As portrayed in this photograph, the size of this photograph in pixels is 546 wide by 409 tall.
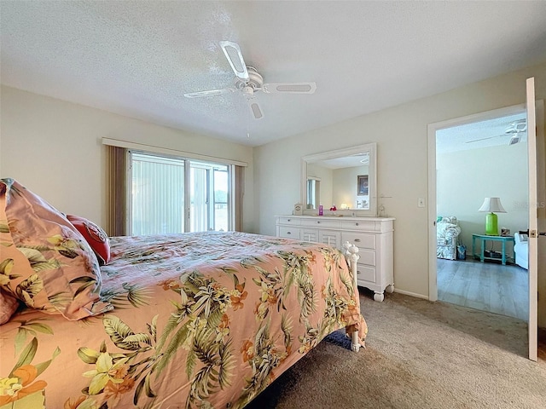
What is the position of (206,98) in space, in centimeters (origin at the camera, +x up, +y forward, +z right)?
(127, 272, -79)

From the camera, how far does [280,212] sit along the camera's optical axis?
446 centimetres

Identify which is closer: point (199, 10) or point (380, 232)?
point (199, 10)

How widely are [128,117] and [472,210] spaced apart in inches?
270

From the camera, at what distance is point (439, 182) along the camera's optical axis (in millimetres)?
5492

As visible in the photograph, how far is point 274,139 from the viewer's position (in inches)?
174

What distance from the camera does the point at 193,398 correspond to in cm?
86

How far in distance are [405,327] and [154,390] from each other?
209 centimetres

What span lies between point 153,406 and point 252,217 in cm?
414

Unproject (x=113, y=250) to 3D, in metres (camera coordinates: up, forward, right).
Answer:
(-0.33, 1.64, -1.16)

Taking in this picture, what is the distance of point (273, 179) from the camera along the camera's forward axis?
4.55 metres

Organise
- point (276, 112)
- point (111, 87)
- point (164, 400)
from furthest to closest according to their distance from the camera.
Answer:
point (276, 112) → point (111, 87) → point (164, 400)

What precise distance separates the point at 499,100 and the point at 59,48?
4016mm

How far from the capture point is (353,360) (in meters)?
1.60

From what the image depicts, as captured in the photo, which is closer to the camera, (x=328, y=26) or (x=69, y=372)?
(x=69, y=372)

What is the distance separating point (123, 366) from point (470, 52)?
9.90 ft

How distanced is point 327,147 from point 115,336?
11.6 ft

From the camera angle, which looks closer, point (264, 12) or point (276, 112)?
point (264, 12)

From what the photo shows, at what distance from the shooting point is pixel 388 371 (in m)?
1.50

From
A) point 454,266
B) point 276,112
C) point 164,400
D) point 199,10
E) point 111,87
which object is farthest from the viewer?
point 454,266

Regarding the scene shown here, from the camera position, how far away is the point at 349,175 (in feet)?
11.4

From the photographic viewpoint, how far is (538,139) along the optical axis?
2.10 metres

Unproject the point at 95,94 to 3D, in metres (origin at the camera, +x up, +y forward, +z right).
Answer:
(1.26, 2.59, -2.03)
